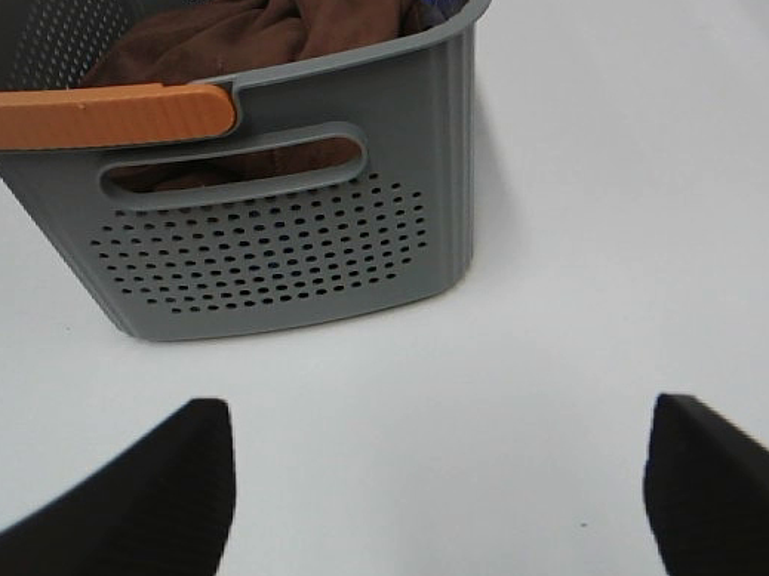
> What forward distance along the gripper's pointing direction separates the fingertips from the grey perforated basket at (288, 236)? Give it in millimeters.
Estimated 261 mm.
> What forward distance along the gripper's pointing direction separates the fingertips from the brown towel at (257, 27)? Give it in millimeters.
Estimated 411 mm.
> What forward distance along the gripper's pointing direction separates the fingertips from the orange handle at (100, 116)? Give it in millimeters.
Estimated 205 mm.
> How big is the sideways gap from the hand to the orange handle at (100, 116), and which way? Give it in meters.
Estimate: 0.14 m to the left.
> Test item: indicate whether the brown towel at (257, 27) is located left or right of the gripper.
The answer is left.
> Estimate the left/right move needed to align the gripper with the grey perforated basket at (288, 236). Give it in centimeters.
About 8 cm to the left, I think.
